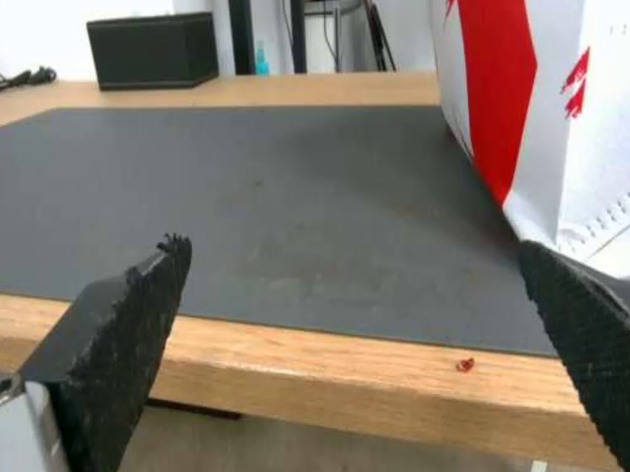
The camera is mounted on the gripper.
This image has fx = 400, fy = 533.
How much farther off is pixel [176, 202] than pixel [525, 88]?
about 14.9 centimetres
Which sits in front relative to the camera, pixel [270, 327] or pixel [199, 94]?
pixel [270, 327]
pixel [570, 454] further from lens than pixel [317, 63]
no
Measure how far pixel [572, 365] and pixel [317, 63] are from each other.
about 183.0 centimetres
